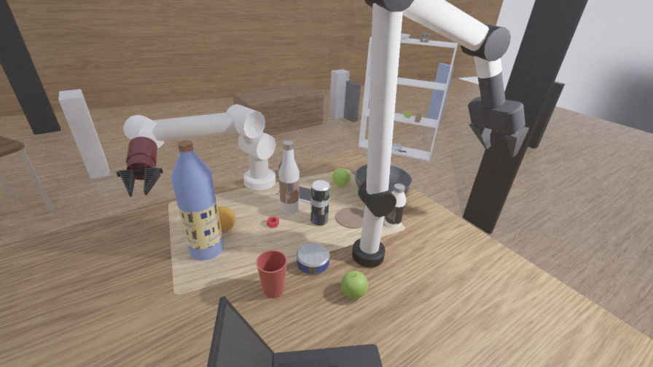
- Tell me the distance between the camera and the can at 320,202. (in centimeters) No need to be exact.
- About 92 cm
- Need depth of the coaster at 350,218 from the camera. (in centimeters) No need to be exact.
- About 100 cm
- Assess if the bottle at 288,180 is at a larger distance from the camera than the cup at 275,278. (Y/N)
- Y
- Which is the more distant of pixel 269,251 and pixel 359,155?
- Pixel 359,155
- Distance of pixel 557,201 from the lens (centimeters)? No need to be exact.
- About 235 cm
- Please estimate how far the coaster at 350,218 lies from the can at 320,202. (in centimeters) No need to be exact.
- About 13 cm
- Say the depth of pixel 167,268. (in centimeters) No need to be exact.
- About 81 cm
